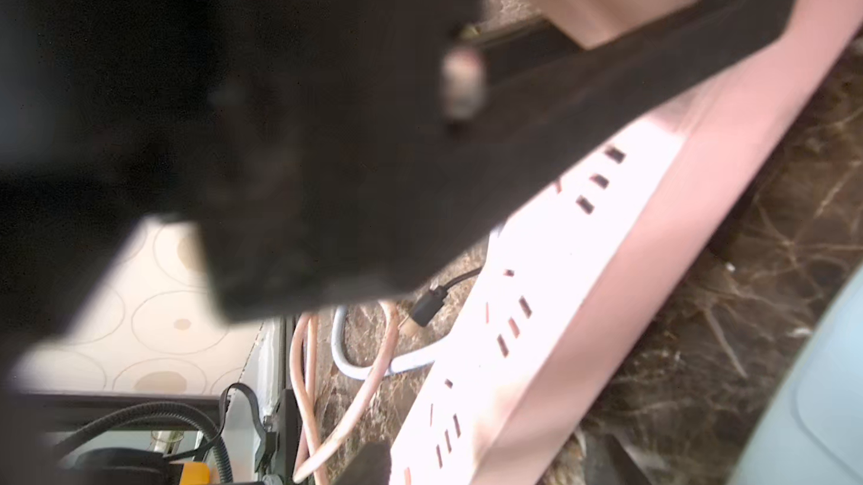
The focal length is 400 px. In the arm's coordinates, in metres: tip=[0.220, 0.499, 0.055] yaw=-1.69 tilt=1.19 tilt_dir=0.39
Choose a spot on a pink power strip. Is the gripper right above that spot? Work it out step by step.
Pink power strip: at (592, 254)
Spot straight below the gripper: (491, 457)
Offset right in the picture ≈ 0.033 m
Offset up in the picture ≈ 0.038 m
Picture right, in the arm's axes = (cos(yaw), sin(yaw)) = (cos(-1.69), sin(-1.69)) = (-0.119, -0.993)
Picture up, in the arm's axes = (-sin(yaw), cos(yaw)) = (0.993, -0.119)
Move = offset right · picture right + offset up · picture up = 0.033 · (-0.119, -0.993) + 0.038 · (0.993, -0.119) = (0.034, -0.037) m
New position = tip + move = (0.220, 0.499) + (0.034, -0.037) = (0.254, 0.462) m
Length of the move = √(0.034² + (-0.037)²) = 0.050 m
Lined up (within 0.02 m)? 0.050 ≥ 0.02, so no
